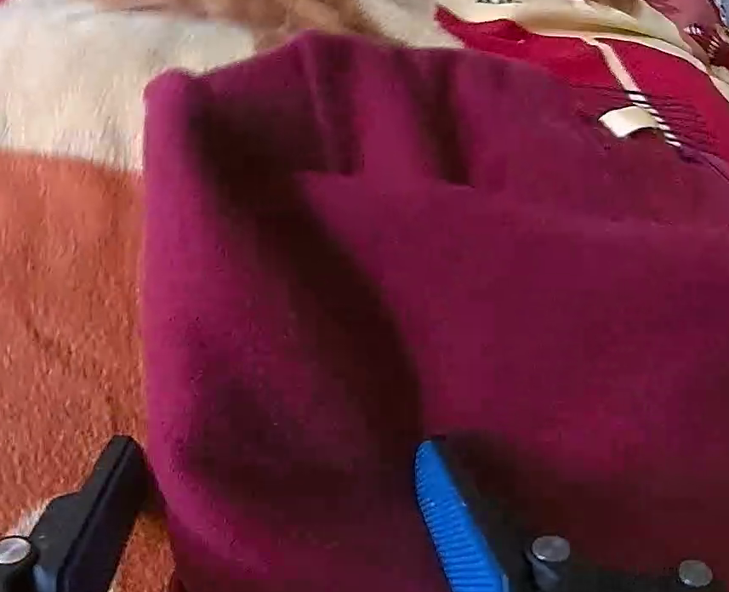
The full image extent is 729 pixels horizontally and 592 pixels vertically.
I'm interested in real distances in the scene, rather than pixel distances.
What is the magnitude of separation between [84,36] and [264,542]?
0.591ft

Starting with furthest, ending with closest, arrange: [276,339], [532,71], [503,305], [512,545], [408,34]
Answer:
1. [408,34]
2. [532,71]
3. [503,305]
4. [276,339]
5. [512,545]

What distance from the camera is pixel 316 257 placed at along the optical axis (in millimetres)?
119

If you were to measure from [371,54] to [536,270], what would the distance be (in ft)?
0.266

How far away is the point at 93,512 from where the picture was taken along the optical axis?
7.7 centimetres

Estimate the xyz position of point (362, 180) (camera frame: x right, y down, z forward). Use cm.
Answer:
(0.0, -3.0, 13.4)

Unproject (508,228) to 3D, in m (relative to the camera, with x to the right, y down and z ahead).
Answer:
(0.038, -0.018, 0.134)

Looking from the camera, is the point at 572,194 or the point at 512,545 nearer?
the point at 512,545

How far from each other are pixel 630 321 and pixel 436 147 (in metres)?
0.074

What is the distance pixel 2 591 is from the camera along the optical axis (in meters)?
0.053

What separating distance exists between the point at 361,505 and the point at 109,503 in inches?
1.96

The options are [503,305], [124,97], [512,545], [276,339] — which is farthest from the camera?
[124,97]

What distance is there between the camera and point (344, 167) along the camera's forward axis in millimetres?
138

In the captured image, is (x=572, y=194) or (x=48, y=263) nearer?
(x=48, y=263)

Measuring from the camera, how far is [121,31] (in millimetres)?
162

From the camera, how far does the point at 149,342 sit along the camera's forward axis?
0.102 metres

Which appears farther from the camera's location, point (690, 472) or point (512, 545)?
point (690, 472)

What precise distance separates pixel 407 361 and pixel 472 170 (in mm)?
66

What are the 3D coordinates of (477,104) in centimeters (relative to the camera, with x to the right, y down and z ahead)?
(3.9, -6.3, 16.2)

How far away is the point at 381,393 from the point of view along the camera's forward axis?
11.3 cm

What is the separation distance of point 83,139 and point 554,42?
32.0 centimetres

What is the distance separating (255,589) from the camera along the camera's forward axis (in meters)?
0.086

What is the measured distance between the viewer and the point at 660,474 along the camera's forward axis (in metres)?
0.117
